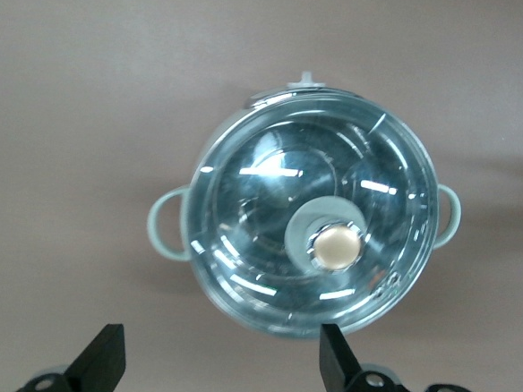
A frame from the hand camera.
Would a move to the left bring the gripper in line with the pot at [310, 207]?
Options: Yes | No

No

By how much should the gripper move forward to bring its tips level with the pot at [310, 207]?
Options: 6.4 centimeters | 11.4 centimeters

11.4 centimeters

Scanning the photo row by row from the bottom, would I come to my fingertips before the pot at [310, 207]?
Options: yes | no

yes

